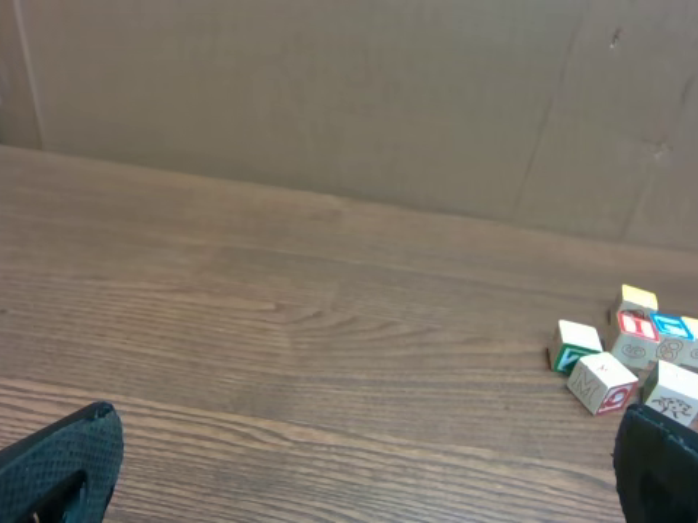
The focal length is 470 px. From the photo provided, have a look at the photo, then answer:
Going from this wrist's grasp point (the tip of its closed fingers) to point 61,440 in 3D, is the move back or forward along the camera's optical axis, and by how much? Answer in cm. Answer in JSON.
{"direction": "back", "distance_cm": 2.0}

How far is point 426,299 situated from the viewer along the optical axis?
1.445 feet

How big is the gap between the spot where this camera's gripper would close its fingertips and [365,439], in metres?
0.216

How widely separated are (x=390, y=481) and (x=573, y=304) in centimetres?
28.8

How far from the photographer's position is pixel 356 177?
0.613 m

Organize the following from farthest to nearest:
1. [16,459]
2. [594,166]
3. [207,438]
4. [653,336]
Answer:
[594,166] → [653,336] → [207,438] → [16,459]

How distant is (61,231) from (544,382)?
1.519 ft

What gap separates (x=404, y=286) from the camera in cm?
45.3

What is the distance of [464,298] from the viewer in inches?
17.62

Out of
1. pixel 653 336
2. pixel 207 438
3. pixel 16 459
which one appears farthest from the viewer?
pixel 653 336

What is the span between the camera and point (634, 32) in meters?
0.493

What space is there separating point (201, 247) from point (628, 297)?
407mm

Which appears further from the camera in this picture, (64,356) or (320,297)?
(320,297)

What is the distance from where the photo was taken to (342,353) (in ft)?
1.191

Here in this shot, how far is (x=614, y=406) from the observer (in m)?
0.334

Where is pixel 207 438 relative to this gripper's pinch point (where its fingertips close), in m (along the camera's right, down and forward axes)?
(-0.086, 0.072, 0.189)

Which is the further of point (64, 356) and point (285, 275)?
point (285, 275)

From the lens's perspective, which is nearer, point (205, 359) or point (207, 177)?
point (205, 359)

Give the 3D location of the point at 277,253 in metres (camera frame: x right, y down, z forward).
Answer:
(-0.072, -0.008, 0.479)

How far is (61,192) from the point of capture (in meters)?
0.543

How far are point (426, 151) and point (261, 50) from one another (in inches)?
9.07

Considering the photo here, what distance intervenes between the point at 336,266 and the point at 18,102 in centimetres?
49.5

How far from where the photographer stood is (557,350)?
1.208ft

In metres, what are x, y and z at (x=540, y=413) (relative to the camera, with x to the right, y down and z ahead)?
(0.136, 0.108, 0.332)

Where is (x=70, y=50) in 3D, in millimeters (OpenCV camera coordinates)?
(-340, -259, 581)

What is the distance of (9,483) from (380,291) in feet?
1.266

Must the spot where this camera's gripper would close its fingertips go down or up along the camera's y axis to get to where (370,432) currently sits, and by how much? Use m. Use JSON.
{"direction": "down", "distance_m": 0.075}
